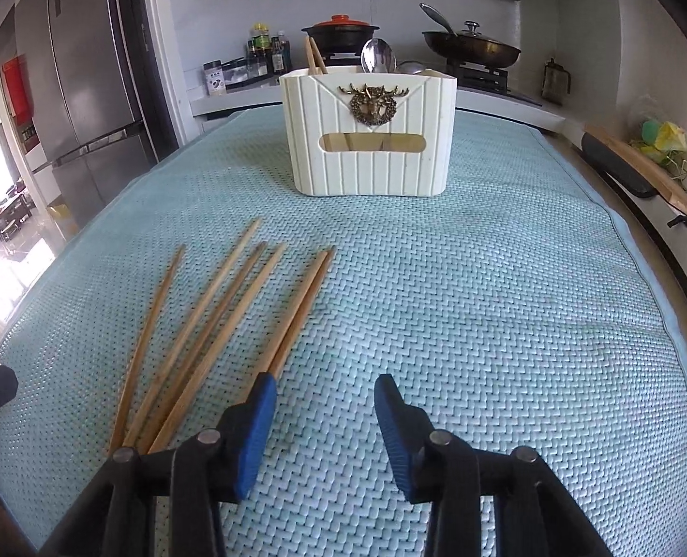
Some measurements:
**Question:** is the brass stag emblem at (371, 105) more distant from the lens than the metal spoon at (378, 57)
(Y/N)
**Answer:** N

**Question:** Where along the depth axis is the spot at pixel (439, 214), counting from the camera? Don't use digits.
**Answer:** two hundred sixty-seven millimetres

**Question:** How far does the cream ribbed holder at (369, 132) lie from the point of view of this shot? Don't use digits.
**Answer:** two hundred forty-two millimetres

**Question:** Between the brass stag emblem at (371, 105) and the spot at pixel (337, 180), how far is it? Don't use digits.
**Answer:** eighty-three millimetres

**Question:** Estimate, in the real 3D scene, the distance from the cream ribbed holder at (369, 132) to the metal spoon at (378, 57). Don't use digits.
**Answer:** one hundred thirty-two millimetres

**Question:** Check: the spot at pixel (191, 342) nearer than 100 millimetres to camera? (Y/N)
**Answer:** N

